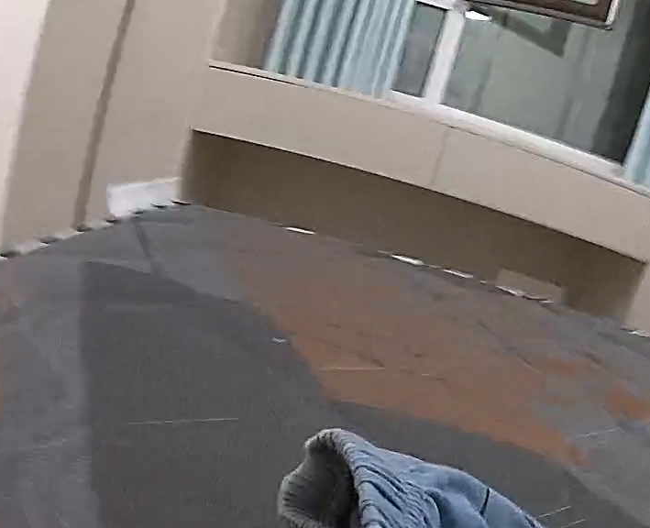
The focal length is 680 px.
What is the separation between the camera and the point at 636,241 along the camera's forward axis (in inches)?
73.33

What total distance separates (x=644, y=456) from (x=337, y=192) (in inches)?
63.12

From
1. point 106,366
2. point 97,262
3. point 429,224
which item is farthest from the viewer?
point 429,224

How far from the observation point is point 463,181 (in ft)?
6.190

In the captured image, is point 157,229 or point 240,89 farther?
point 240,89

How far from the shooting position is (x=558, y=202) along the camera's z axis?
6.138ft

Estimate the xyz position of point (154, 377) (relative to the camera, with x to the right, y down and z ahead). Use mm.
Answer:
(-131, 83, 508)

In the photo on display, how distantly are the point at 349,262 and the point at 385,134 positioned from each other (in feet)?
2.565

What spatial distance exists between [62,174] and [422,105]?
1.255m

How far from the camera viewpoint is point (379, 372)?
2.165ft

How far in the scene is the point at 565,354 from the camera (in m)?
0.983

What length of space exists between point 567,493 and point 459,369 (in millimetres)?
266

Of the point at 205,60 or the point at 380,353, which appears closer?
the point at 380,353

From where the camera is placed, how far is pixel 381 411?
56.3 cm

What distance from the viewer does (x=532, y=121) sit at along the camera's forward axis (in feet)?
8.420

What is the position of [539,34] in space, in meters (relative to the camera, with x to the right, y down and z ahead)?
(0.819, -0.943, 2.528)

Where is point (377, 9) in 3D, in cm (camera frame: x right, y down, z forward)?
(16.4, -89.0, 225.7)

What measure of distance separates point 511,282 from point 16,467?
1.977 metres

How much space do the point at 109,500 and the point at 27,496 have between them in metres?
0.044

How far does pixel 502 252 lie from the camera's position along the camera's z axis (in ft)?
6.981

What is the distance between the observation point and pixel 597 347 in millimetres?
1093

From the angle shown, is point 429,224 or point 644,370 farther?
point 429,224

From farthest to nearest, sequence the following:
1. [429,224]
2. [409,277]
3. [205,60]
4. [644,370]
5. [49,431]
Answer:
1. [429,224]
2. [205,60]
3. [409,277]
4. [644,370]
5. [49,431]
